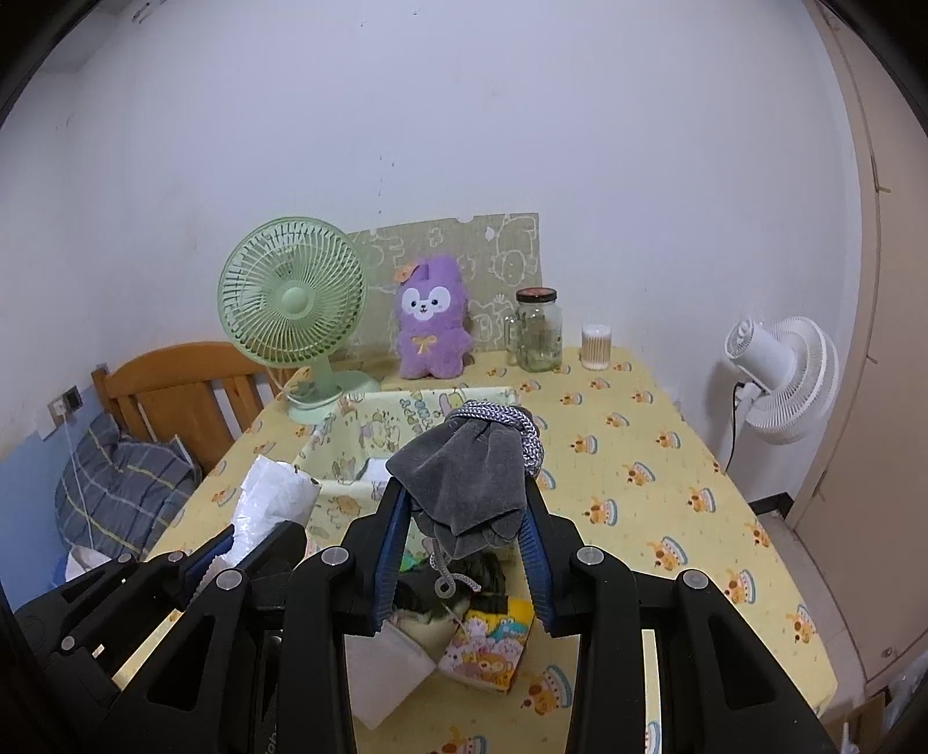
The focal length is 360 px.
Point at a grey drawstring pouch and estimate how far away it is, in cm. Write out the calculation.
Location: (470, 476)
Endpoints: (419, 511), (542, 443)
Size in the image = √((542 - 419)² + (511 - 443)²) = 141 px
True size ≈ 4.8 cm
Depth = focal length · true size / size in the image = 360 · 4.8 / 141 = 12.3 cm
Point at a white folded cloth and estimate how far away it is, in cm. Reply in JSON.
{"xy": [389, 673], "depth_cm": 18.1}
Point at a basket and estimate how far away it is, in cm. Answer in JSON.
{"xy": [343, 464], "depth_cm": 36.5}
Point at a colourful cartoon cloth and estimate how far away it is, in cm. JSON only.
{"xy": [488, 644], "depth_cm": 20.2}
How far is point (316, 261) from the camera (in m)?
0.426
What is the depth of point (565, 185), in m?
0.572
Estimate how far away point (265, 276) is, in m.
0.401
